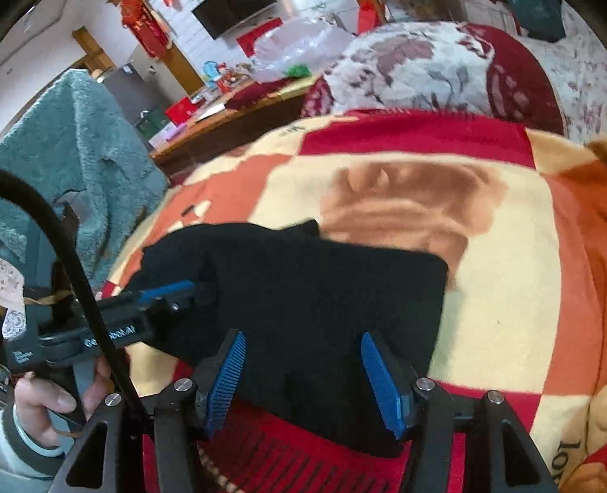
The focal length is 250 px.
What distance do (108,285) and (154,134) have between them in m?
1.408

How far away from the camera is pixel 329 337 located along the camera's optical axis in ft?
0.451

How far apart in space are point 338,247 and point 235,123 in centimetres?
84.5

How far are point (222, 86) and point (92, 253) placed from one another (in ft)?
5.216

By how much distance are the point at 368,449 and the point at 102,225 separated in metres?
0.560

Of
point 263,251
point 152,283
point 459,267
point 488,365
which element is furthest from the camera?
point 152,283

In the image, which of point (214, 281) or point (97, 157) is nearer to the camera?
point (214, 281)

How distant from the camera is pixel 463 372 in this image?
116 mm

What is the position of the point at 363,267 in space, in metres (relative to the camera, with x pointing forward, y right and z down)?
(0.151, 0.036, 0.013)

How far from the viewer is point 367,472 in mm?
99

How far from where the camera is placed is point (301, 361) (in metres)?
0.136

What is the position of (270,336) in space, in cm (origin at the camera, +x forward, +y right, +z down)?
(15.3, -2.1, 5.7)

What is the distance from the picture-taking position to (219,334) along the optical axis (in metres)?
0.177

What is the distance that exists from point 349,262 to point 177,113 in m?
1.767

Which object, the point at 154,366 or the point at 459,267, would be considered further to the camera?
the point at 154,366

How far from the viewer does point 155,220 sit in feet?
1.483

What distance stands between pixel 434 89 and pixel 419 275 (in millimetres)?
355

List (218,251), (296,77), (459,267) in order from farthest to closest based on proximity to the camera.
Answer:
(296,77)
(218,251)
(459,267)

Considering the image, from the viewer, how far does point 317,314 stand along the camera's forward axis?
14.9 cm

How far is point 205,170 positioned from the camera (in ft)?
1.581

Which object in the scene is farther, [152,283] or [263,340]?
[152,283]

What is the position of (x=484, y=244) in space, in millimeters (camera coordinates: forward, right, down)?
(157, 139, -5)

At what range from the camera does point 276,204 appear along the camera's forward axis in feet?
0.912
